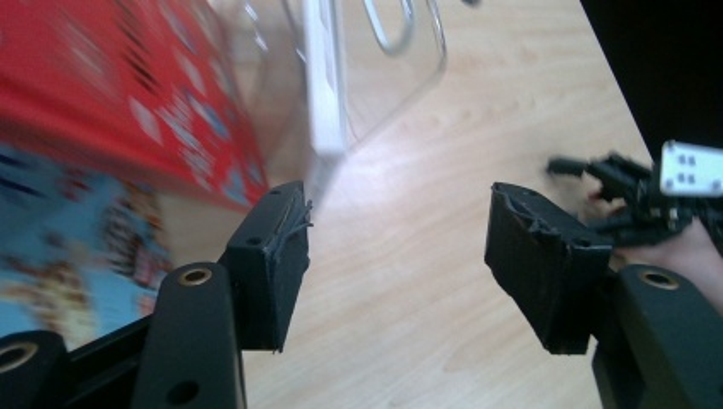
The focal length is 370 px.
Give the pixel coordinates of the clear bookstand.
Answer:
[401,58]

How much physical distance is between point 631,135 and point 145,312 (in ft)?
2.144

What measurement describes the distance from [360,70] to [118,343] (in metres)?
0.342

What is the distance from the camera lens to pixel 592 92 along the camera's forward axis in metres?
0.537

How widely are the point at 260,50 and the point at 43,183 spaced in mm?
217

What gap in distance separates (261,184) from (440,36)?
0.938 ft

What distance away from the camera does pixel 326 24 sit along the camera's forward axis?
0.192 metres

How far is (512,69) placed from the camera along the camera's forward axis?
0.470 metres

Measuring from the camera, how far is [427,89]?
39.6 centimetres

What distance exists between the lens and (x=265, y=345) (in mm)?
78

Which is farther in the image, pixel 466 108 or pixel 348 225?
pixel 466 108

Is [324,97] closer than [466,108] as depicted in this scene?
Yes

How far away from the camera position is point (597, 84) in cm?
54.9

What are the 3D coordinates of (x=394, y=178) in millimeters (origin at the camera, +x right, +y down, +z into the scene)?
(31, -25, 349)

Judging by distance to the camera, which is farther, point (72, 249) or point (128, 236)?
point (128, 236)

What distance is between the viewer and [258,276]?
7.3 cm

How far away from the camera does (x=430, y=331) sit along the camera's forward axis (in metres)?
0.324

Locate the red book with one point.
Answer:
[128,94]

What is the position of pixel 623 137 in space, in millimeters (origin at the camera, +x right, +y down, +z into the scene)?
(387, -100, 543)
